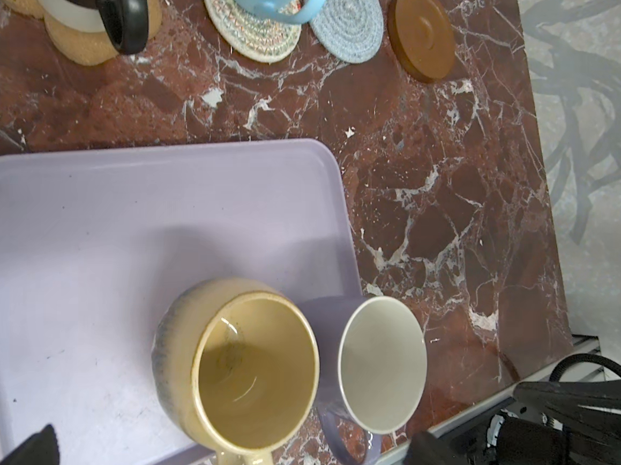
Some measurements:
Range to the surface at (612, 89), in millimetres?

665 mm.

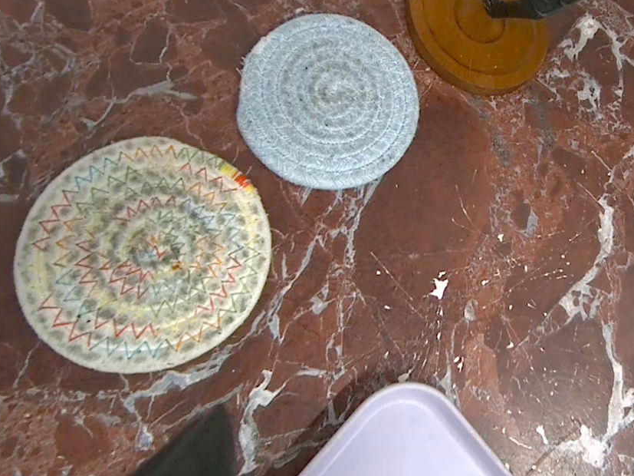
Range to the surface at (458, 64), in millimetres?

325 mm.

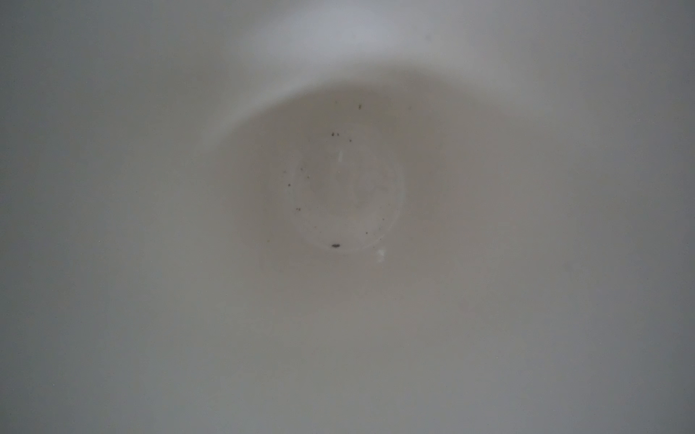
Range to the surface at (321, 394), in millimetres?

69 mm.

